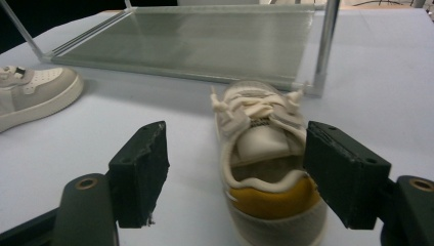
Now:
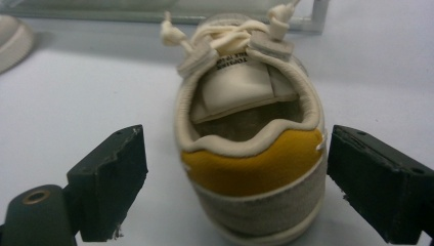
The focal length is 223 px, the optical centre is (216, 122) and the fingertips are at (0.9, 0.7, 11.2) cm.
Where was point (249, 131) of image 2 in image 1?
[269, 174]
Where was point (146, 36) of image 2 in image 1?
[177, 89]
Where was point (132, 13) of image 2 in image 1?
[166, 70]
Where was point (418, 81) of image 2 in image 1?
[397, 141]
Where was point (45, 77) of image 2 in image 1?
[93, 118]
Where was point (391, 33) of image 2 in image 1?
[376, 100]
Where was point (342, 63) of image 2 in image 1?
[338, 122]
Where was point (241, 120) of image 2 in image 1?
[261, 165]
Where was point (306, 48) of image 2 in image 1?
[309, 108]
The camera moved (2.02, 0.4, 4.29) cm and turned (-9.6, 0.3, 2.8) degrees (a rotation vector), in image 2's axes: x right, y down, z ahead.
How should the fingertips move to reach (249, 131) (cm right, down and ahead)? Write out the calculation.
Same point in image 1: (269, 174)
Lens distortion: small
Corrected for the turn = (269, 174) rotated by (9.6, -0.3, -2.8) degrees = (268, 133)
Parallax in x = 268 - 249 = 19 px
Pixels from centre = 268 - 216 = 52 px
Depth = (focal length * move right - pixels from centre * move ahead) / parallax = (223 * 2.02 - 52 * 4.29) / 19 = (450.46 - 223.08) / 19 = 227.38 / 19 = 12.0 cm
Right of the camera = (x - centre x) * depth / focal length = (249 - 216) * 12.0 / 223 = 1.8 cm
Down from the camera = (y - centre y) * depth / focal length = (131 - 122) * 12.0 / 223 = 0.5 cm
Offset = (right, down, depth) - fingertips = (1.8, 0.5, 12.0) - (0.9, 0.7, 11.2) = (0.9, -0.2, 0.8) cm
Between the fingers? maybe
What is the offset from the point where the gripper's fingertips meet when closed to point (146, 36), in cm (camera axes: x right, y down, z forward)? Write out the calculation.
Same point in image 1: (177, 89)
Lens distortion: small
Corrected for the turn = (177, 89) rotated by (9.6, -0.3, -2.8) degrees = (172, 52)
Parallax in x = 172 - 146 = 26 px
Pixels from centre = 172 - 216 = -44 px
Depth = (focal length * move right - pixels from centre * move ahead) / parallax = (223 * 2.02 - (-44) * 4.29) / 26 = (450.46 - (-188.76)) / 26 = 639.22 / 26 = 24.6 cm
Right of the camera = (x - centre x) * depth / focal length = (146 - 216) * 24.6 / 223 = -7.7 cm
Down from the camera = (y - centre y) * depth / focal length = (36 - 122) * 24.6 / 223 = -9.5 cm
Offset = (right, down, depth) - fingertips = (-7.7, -9.5, 24.6) - (0.9, 0.7, 11.2) = (-8.6, -10.2, 13.4) cm
Between the fingers? no
